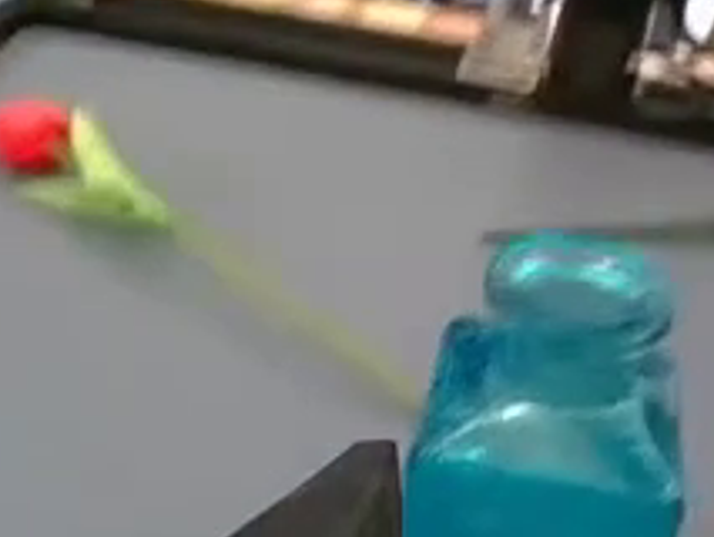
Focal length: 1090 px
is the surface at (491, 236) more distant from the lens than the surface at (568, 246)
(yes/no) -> Yes.
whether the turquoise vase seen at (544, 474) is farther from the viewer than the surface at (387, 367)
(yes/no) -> No.
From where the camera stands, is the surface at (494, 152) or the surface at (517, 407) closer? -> The surface at (517, 407) is closer to the camera.
